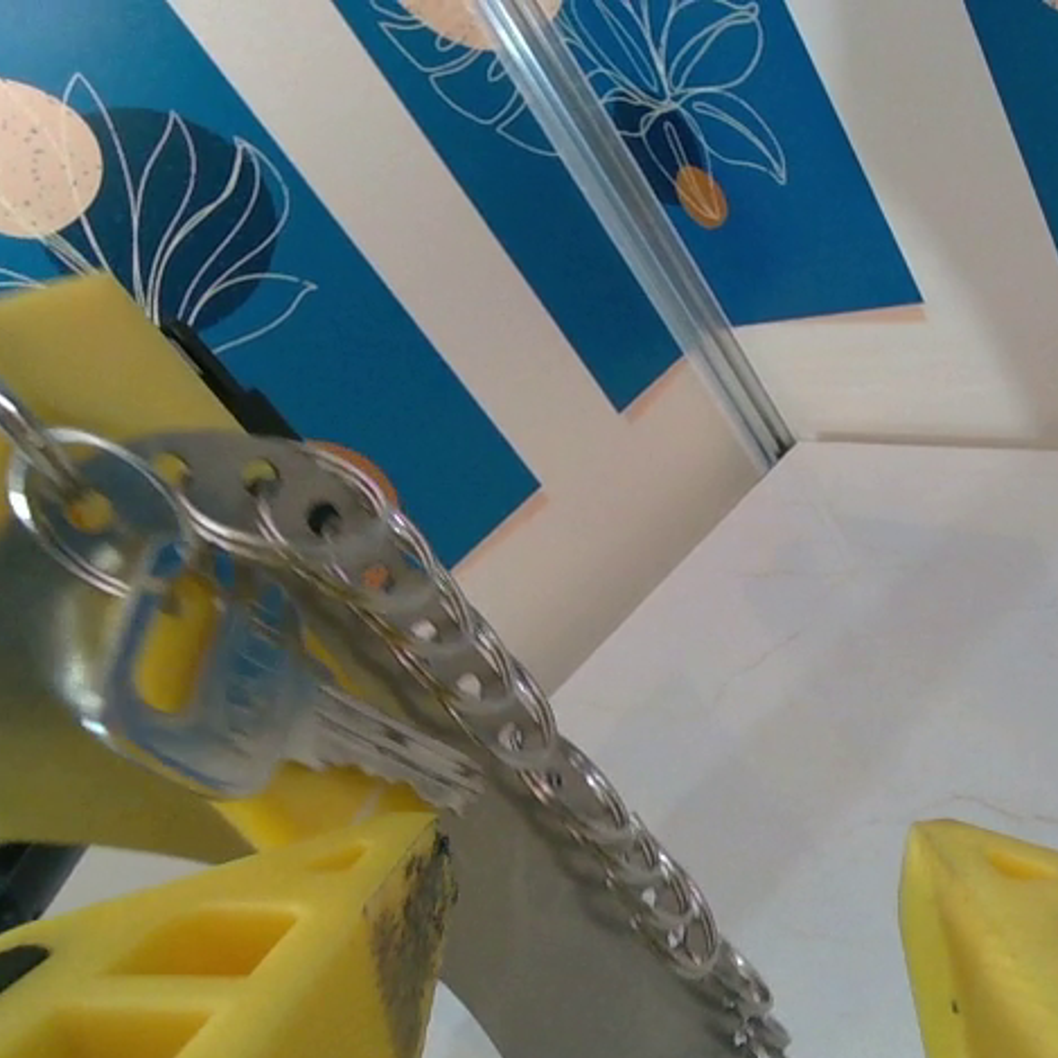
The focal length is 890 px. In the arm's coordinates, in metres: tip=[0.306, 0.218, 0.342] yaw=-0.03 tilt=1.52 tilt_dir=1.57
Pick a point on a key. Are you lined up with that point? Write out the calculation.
Key: pixel (204, 664)
Spot straight below the gripper: below the picture
Offset right in the picture ≈ -0.029 m
Offset up in the picture ≈ 0.005 m
Picture right, in the arm's axes = (cos(yaw), sin(yaw)) = (cos(-0.03), sin(-0.03)) = (1.000, -0.030)
Picture up, in the arm's axes = (-sin(yaw), cos(yaw)) = (0.030, 1.000)
Move = offset right · picture right + offset up · picture up = -0.029 · (1.000, -0.030) + 0.005 · (0.030, 1.000) = (-0.029, 0.006) m
Goal = tip + move = (0.306, 0.218) + (-0.029, 0.006) = (0.277, 0.224) m
Distance to move = √((-0.029)² + 0.006²) = 0.030 m
Lined up (within 0.02 m)? 0.030 ≥ 0.02, so no
